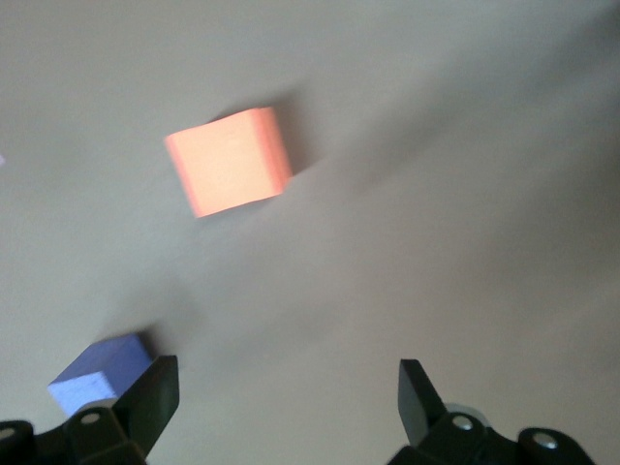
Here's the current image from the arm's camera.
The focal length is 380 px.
**Question:** how far apart the point at (199, 20) and the point at (230, 102)
(in cm) Answer in JSON.
**Answer:** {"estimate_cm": 6}

**Question:** how far apart the point at (239, 143) and the point at (413, 381)
(in cm) Answer in JSON.
**Answer:** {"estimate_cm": 18}

**Question:** how far apart the point at (492, 377) and the point at (37, 383)
(in cm) Answer in JSON.
**Answer:** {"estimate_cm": 49}

**Question:** In terms of depth, which comes first from the camera: the point at (239, 143) or the point at (596, 242)? Answer in JSON.
**Answer:** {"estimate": "point at (239, 143)"}

**Question:** How far does the camera sit from the point at (230, 102) in cm? Answer in JSON.
**Answer:** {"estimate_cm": 30}

**Question:** What's the z-distance of the point at (37, 383) from the camera in cm? Answer in JSON.
**Answer:** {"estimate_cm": 42}

